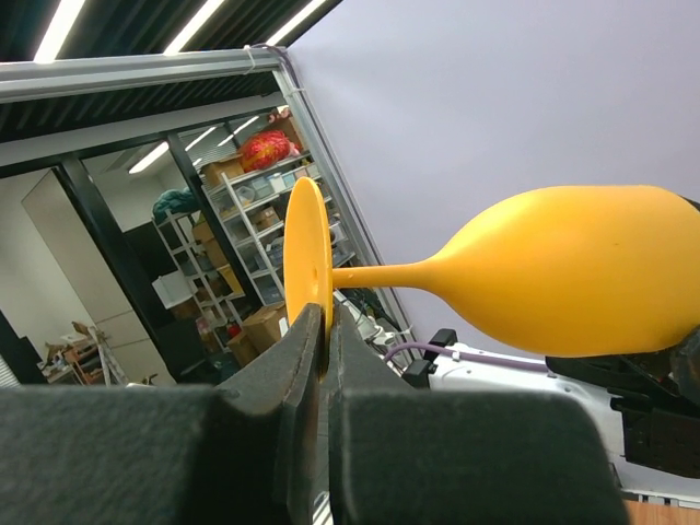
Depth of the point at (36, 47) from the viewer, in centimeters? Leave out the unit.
225.0

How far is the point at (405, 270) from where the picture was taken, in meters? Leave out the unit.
0.163

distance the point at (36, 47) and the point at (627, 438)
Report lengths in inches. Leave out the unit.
116.9

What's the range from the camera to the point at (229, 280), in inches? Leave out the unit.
178.5

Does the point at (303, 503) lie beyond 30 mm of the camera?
yes

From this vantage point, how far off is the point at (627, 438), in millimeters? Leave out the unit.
337

